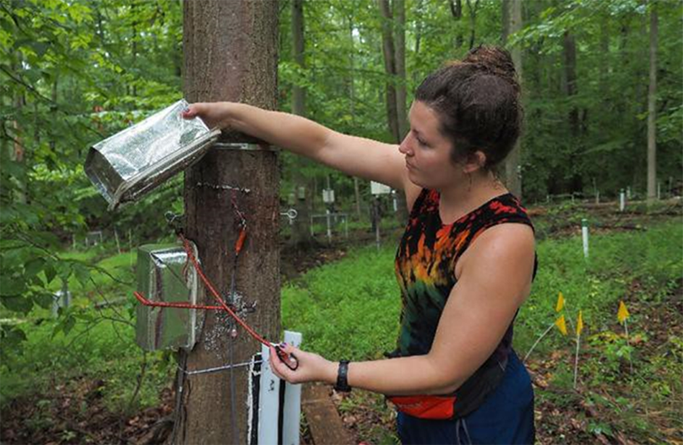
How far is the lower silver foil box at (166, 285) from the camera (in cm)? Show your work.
Opposite edges: (168, 244), (167, 348)
True size ≈ 32.2 cm
Size in the image = √((168 - 167)² + (348 - 244)²) = 104 px
Focal length ≈ 520 px
Distance = focal length × true size / size in the image = 520 × 32.2 / 104 = 161.0 cm
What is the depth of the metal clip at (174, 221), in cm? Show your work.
Opposite edges: (170, 211), (181, 233)
True size ≈ 8.8 cm
Size in the image = √((181 - 170)² + (233 - 211)²) = 25 px
Distance = focal length × true size / size in the image = 520 × 8.8 / 25 = 183.0 cm
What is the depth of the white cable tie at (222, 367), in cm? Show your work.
Opposite edges: (186, 374), (261, 362)
True size ≈ 25.9 cm
Size in the image = √((261 - 186)² + (374 - 362)²) = 76 px
Distance = focal length × true size / size in the image = 520 × 25.9 / 76 = 177.2 cm
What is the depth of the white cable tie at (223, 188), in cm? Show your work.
Opposite edges: (196, 184), (251, 191)
True size ≈ 18.2 cm
Size in the image = √((251 - 196)² + (191 - 184)²) = 55 px
Distance = focal length × true size / size in the image = 520 × 18.2 / 55 = 172.1 cm
